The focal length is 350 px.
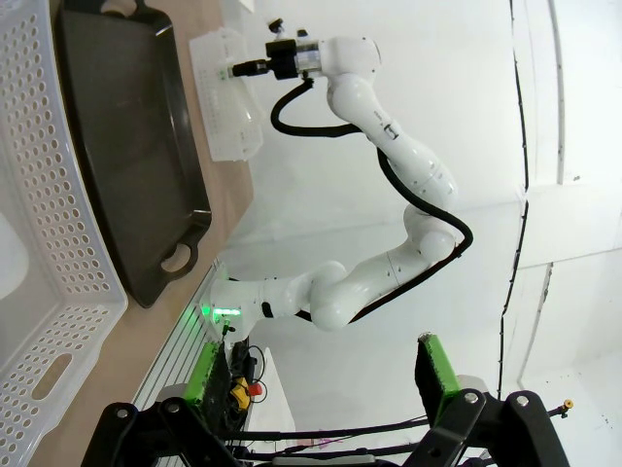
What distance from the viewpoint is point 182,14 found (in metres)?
0.60

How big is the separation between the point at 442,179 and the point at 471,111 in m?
0.90

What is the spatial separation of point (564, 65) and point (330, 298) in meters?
1.48

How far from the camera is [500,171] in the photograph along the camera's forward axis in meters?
1.48

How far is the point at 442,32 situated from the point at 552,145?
0.75m

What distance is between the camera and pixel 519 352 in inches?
81.46

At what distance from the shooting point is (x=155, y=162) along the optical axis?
0.49 meters

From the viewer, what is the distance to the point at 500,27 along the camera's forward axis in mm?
1168

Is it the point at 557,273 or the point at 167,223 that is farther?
the point at 557,273

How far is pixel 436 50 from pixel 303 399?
7.418 ft

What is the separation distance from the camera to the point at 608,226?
1.51 m

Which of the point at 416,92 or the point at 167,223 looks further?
the point at 416,92

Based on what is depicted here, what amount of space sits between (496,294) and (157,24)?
2001 mm

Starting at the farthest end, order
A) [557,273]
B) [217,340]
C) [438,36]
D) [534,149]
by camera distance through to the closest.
[557,273], [534,149], [438,36], [217,340]

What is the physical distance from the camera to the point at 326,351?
2.10 m

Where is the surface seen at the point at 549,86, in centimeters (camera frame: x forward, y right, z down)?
(124.2, 108.6, -69.0)

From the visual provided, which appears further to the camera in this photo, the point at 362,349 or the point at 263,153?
the point at 362,349

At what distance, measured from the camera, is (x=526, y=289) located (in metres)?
1.80

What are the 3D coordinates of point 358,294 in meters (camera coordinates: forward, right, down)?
(0.880, 0.119, 0.142)

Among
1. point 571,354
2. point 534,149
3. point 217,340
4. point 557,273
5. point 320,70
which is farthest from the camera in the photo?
point 571,354

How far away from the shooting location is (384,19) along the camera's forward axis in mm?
1253

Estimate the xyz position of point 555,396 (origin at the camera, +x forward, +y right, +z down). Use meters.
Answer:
(2.147, 1.962, 1.272)

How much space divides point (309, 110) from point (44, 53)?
4.540 feet
